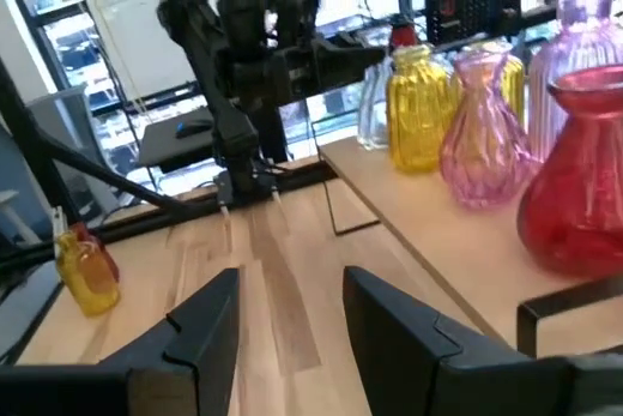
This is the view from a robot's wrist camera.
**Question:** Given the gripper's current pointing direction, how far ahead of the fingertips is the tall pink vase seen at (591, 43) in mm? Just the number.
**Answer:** 173

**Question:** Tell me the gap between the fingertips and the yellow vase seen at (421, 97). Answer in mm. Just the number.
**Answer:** 301

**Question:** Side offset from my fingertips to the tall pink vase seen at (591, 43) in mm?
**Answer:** right: 201

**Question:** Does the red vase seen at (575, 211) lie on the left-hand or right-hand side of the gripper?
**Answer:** right

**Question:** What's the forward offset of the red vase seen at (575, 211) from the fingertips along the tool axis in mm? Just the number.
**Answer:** 85

